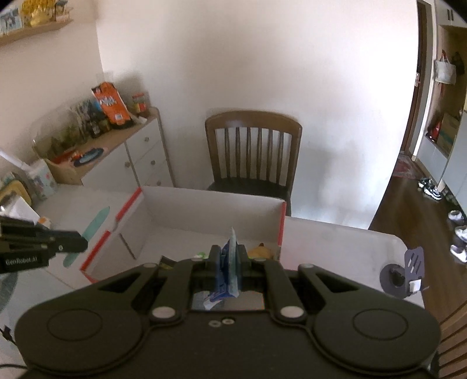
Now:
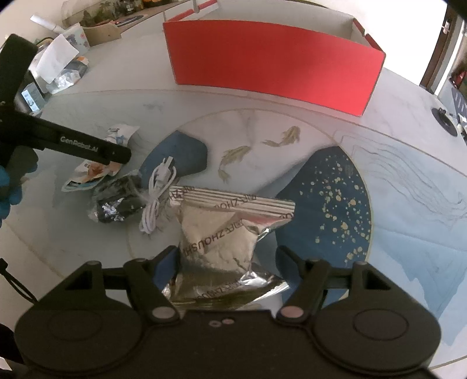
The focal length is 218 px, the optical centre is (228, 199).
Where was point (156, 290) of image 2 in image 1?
on the gripper
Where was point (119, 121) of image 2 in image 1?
hidden
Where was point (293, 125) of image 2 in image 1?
hidden
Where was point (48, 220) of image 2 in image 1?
out of view
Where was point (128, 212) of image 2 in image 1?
out of view
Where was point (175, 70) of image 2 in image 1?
hidden
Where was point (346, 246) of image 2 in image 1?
out of view
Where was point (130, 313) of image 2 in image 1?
on the gripper
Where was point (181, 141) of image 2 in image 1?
hidden
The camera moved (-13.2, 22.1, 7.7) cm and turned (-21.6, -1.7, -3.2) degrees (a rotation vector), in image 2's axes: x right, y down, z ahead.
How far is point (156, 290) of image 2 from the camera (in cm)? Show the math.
Same point in image 1: it moves with the camera, so can't triangulate
Estimated depth ≈ 6.8 cm
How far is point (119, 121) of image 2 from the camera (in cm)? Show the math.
Same point in image 1: hidden, so can't triangulate
Estimated depth ≈ 26.8 cm
